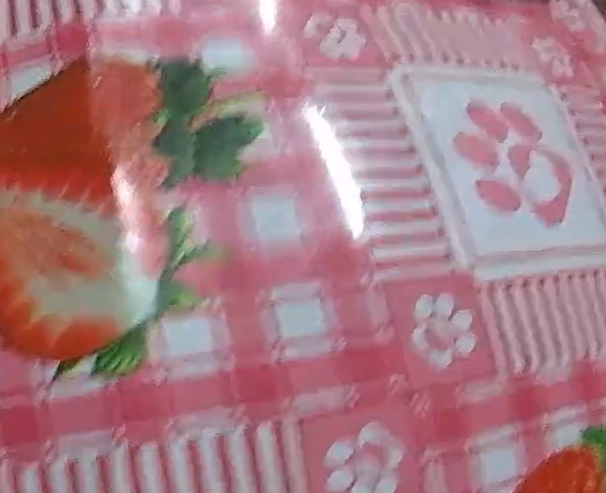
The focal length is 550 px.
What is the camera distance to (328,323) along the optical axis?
0.416 ft

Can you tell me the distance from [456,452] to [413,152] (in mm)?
79

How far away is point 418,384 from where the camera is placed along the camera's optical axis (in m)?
0.128

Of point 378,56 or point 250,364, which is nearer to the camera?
point 250,364

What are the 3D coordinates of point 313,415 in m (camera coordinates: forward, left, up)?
(0.118, -0.003, -0.036)

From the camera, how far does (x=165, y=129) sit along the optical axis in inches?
5.35

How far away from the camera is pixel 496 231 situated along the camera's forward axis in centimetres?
15.2

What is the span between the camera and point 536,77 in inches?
7.38

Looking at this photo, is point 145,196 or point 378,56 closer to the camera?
point 145,196

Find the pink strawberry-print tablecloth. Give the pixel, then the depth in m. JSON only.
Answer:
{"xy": [140, 407], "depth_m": 0.108}

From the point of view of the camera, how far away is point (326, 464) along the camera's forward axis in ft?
0.375

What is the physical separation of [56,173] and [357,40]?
0.100 metres

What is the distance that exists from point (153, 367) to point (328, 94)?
90 millimetres

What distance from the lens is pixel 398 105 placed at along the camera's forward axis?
0.523 feet

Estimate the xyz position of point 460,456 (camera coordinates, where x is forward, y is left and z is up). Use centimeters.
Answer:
(12.4, -4.1, -4.7)

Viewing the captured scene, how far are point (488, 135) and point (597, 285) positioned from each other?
5.5 cm

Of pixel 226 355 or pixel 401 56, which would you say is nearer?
pixel 226 355

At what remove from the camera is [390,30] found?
17.3cm
